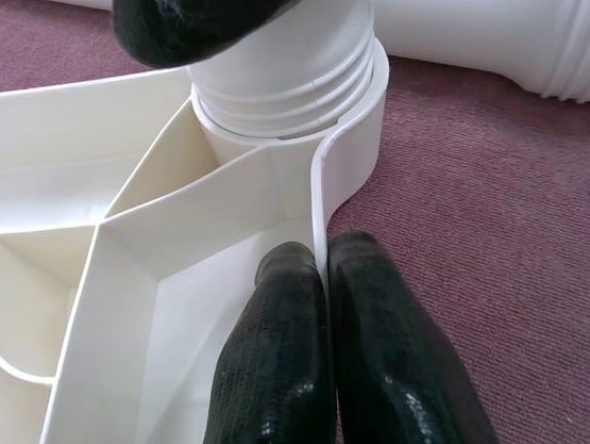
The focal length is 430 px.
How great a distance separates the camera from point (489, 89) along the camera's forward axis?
0.501 ft

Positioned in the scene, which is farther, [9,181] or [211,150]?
[9,181]

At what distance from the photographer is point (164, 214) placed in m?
0.12

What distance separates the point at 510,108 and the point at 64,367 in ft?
0.51

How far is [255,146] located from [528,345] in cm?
8.5

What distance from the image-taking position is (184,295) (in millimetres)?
139

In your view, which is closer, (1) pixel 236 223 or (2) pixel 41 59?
(1) pixel 236 223

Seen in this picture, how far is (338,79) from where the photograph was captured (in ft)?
0.34

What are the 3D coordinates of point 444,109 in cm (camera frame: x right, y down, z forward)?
(5.2, -3.9, 15.0)

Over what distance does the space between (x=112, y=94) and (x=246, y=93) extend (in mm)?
81

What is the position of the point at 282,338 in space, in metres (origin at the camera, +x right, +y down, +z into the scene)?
(-0.002, 0.016, 0.060)

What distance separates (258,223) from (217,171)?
0.03 metres

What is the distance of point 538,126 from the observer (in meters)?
0.14

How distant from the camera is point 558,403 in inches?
3.86

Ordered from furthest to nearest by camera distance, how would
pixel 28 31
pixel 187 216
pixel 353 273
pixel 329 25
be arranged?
1. pixel 28 31
2. pixel 187 216
3. pixel 329 25
4. pixel 353 273

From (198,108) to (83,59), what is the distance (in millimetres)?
124

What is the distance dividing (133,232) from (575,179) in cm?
13.2

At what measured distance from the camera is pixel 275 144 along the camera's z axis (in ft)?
0.37

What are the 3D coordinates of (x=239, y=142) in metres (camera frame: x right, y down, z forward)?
(-0.015, -0.021, 0.116)

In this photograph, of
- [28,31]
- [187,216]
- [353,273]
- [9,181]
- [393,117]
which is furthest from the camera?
[28,31]

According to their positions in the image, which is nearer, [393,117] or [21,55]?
[393,117]

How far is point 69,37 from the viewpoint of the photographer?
22.4cm

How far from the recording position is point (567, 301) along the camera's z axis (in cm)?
11.1
